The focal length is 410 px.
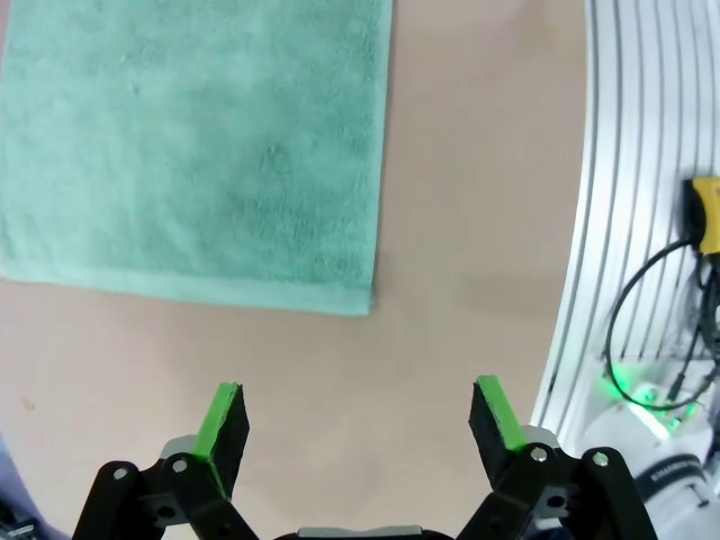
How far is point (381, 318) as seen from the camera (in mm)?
270

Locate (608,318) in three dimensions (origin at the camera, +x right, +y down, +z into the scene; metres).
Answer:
(0.283, 0.047, 0.401)

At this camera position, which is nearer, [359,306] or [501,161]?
[501,161]

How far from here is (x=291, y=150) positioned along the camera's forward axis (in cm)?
24.2

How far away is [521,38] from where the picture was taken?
211 mm

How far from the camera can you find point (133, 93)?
0.775 feet

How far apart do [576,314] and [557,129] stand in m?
0.249

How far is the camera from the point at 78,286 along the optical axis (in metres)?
0.282

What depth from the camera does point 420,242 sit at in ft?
0.831

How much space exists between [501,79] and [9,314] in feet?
1.548

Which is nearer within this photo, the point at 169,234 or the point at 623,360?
the point at 169,234

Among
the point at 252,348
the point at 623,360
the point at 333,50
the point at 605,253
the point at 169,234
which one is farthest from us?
the point at 623,360

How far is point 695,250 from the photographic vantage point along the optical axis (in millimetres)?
348

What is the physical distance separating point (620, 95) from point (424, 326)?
1.072 feet

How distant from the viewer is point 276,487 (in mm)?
322

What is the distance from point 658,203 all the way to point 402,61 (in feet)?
1.116

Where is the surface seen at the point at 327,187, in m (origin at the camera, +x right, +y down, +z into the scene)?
(-0.019, -0.055, 0.247)

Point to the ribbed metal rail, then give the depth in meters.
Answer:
(631, 169), 0.354 meters
